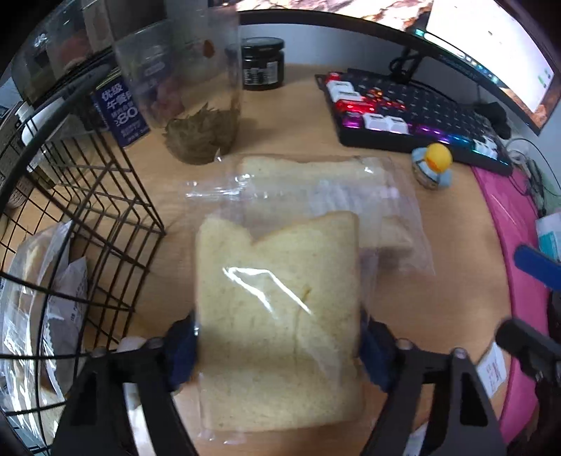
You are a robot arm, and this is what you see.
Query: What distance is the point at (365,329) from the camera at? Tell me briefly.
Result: The camera sees the point at (365,329) at a depth of 84mm.
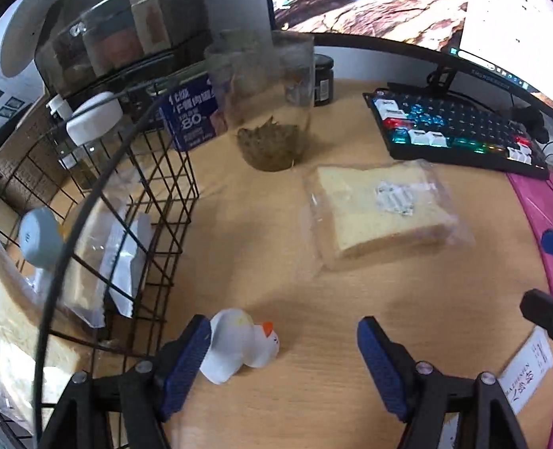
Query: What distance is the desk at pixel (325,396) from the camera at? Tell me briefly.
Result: The camera sees the desk at pixel (325,396) at a depth of 122mm.
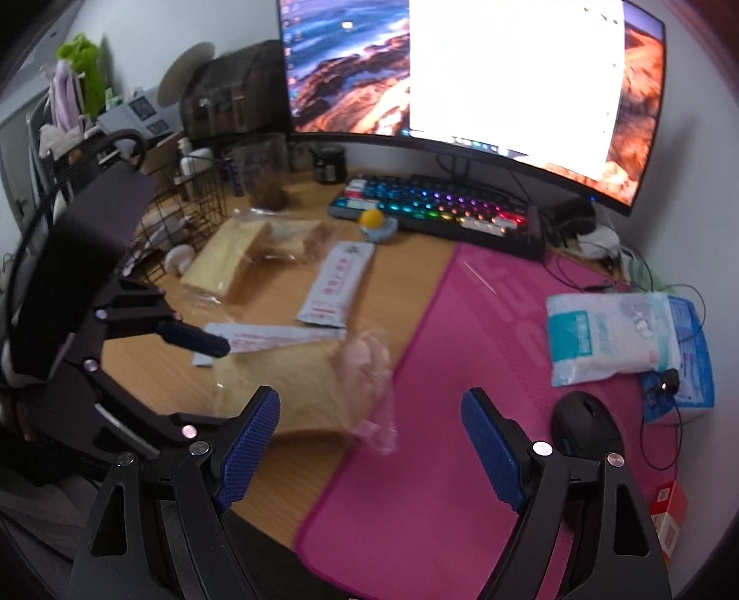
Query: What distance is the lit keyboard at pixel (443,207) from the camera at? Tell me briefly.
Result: The camera sees the lit keyboard at pixel (443,207) at a depth of 366mm.
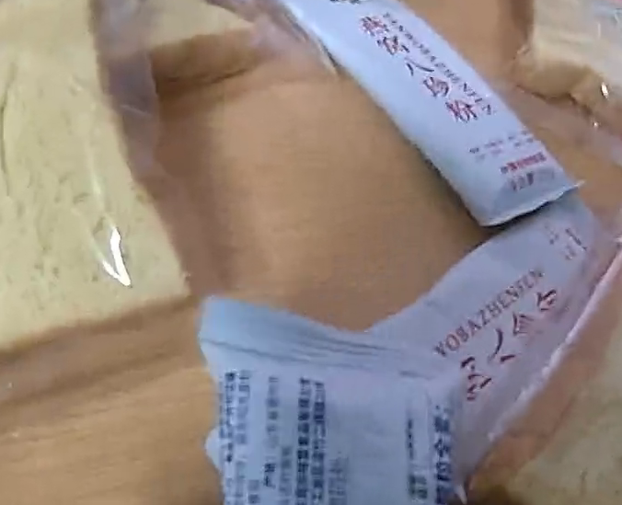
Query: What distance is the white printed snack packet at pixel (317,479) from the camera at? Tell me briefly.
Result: The camera sees the white printed snack packet at pixel (317,479) at a depth of 96mm.
